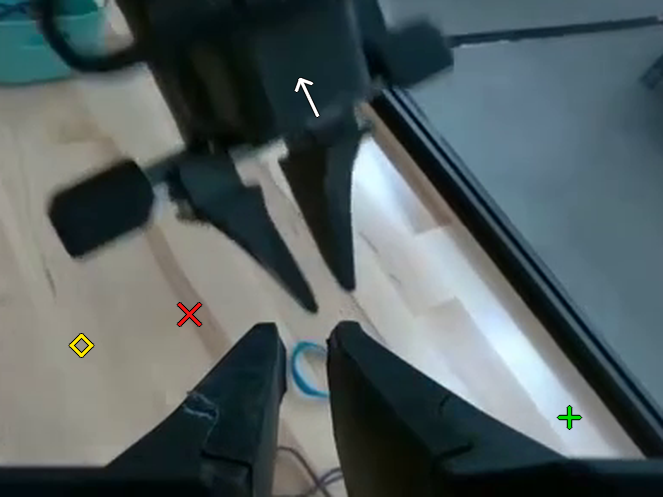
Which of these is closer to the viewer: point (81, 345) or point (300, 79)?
point (300, 79)
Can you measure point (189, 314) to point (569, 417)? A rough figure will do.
26 cm
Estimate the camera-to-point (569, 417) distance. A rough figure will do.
39 cm
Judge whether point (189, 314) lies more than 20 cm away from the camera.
yes
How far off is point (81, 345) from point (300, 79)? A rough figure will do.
20 cm
